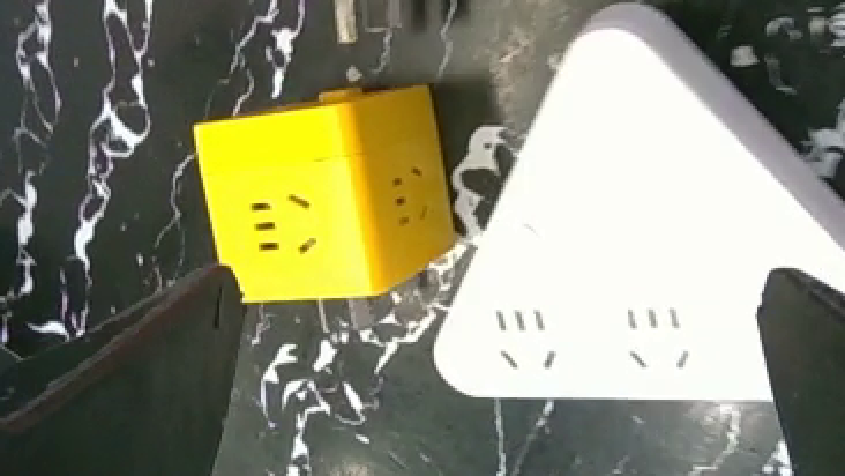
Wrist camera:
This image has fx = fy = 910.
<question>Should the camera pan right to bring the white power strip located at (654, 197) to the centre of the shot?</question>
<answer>yes</answer>
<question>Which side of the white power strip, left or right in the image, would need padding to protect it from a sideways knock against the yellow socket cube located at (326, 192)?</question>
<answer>left</answer>
